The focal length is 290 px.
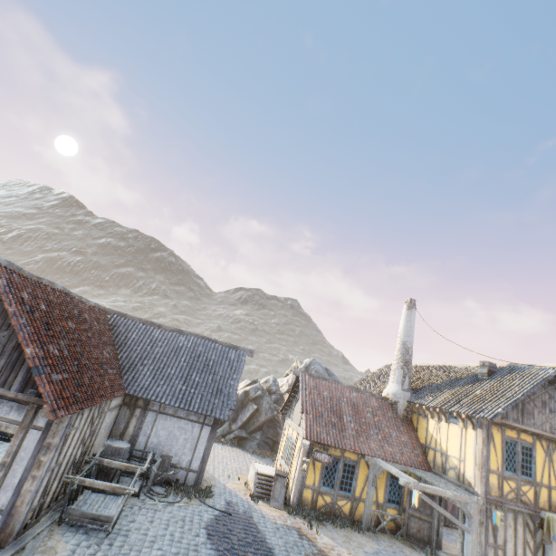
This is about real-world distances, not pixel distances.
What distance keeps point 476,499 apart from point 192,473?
1132 cm

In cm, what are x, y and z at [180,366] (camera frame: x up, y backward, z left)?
(-411, -1332, 450)

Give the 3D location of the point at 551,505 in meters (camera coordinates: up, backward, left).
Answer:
(-9.39, -11.95, -11.24)

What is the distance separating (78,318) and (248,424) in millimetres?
15351

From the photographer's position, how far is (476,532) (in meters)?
11.1

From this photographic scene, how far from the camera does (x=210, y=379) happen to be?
13246 mm

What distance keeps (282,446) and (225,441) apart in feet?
18.8

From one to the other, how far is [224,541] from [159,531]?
2019mm

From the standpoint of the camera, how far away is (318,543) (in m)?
10.6

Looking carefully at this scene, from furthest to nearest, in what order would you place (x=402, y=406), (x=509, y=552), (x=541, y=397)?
(x=402, y=406), (x=541, y=397), (x=509, y=552)

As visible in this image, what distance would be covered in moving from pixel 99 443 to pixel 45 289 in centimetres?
608

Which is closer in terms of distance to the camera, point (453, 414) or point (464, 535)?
point (464, 535)

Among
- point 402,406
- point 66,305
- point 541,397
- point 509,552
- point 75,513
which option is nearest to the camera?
point 75,513

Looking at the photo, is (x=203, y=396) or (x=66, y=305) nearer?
(x=66, y=305)

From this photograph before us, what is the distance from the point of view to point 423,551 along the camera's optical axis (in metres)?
12.5

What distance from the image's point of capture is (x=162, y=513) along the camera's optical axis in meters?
9.57

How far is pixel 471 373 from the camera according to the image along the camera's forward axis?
1605 centimetres

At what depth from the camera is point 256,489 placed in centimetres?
1315

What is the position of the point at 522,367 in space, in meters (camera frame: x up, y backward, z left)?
(-4.40, -14.23, -11.96)

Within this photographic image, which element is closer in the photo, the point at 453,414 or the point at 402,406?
the point at 453,414

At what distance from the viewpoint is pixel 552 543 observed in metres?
11.1

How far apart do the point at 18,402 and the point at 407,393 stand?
56.5 ft

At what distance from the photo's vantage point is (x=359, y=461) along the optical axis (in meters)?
13.8
